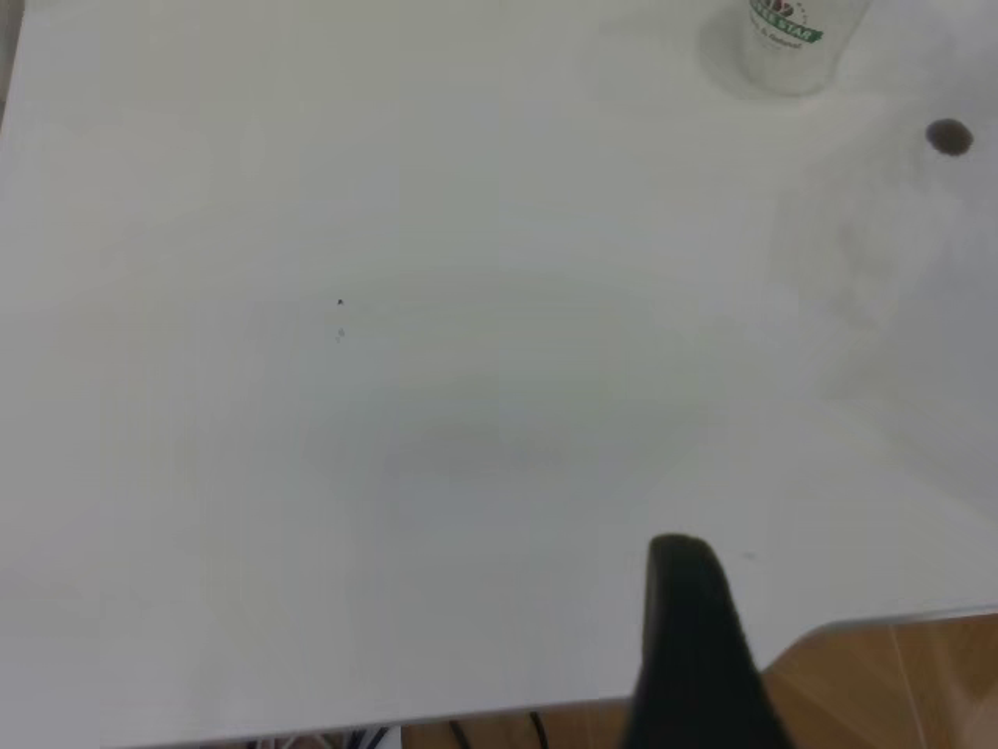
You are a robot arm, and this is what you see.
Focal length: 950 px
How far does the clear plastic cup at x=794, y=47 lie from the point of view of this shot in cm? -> approx. 56 cm
